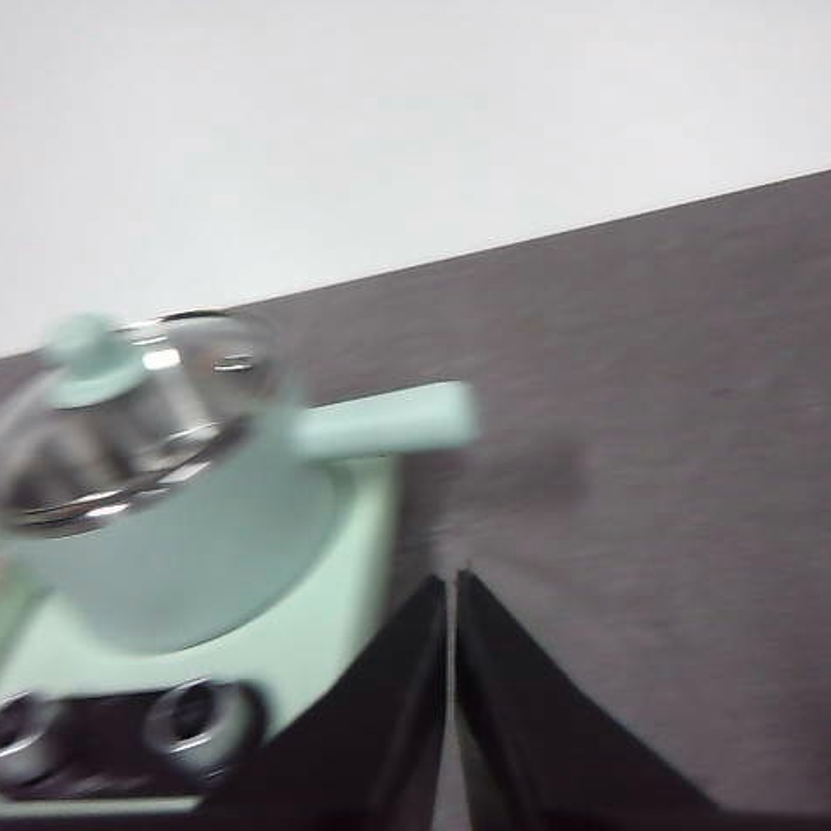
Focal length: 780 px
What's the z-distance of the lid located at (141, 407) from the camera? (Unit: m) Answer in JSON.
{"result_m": 0.361}
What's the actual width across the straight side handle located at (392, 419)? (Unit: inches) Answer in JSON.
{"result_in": 1.1}
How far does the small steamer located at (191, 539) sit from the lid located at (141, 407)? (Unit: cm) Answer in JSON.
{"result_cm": 7.2}
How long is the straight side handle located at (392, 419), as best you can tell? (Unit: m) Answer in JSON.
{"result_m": 0.085}
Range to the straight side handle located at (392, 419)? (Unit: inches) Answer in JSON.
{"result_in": 13.8}
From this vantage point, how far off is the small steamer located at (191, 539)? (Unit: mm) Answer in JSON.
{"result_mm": 330}
